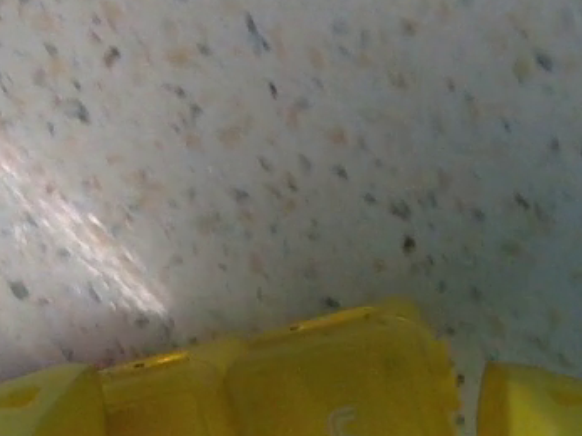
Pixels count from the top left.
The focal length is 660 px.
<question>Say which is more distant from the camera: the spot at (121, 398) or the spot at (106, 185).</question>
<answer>the spot at (106, 185)</answer>
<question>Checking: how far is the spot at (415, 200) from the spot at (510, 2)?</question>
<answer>1.3 inches</answer>
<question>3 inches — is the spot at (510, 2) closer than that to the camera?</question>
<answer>no</answer>
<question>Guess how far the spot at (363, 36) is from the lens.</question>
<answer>4.0 inches</answer>
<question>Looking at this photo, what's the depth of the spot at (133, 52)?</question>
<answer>4.4 inches</answer>
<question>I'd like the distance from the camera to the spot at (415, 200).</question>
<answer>4.2 inches</answer>
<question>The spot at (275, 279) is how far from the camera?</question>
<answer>4.5 inches</answer>
